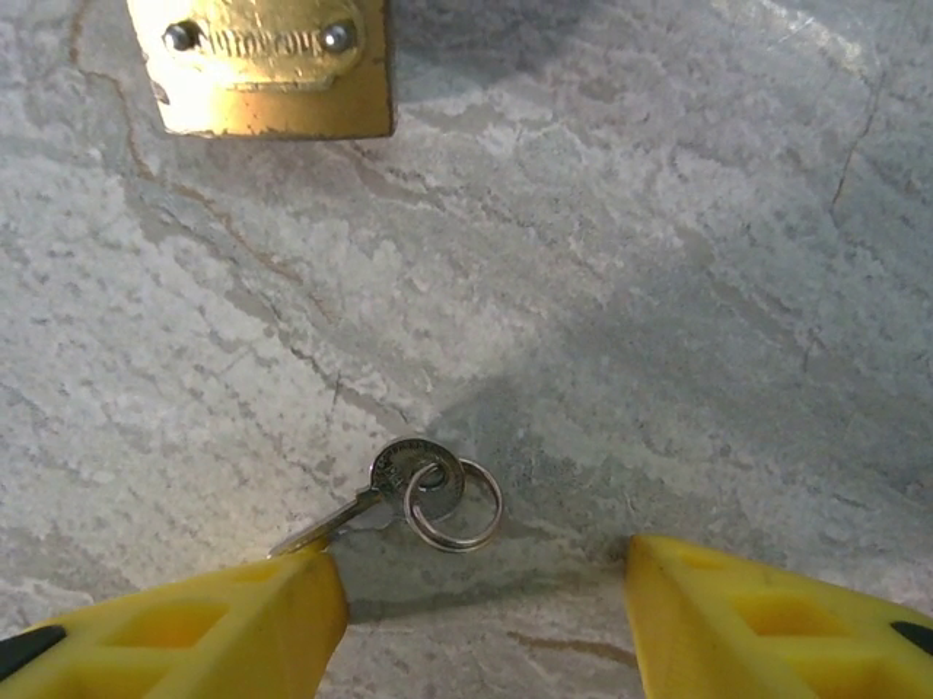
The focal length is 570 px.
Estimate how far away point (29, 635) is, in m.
0.063
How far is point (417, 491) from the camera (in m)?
0.090
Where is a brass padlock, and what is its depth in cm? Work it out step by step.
Pixel: (270, 73)
Edges: (147, 69), (389, 69)
Apparent span = 389 - 147 = 242 px
Real span: about 2.9 cm
Distance from the camera = focal length * real span / apparent span = 570 * 2.9 / 242 = 6.8 cm
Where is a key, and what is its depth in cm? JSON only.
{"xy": [397, 466], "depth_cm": 8.9}
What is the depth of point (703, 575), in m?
0.075
